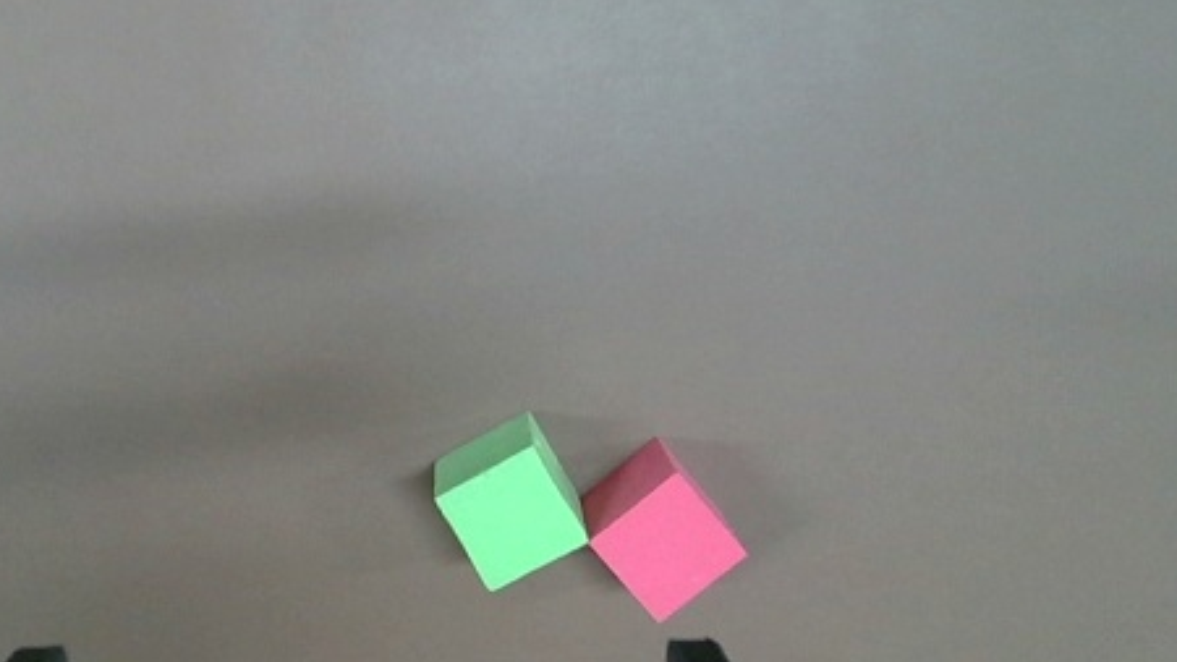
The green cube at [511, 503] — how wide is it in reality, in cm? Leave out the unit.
6.4
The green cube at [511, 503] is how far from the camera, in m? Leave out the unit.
0.519
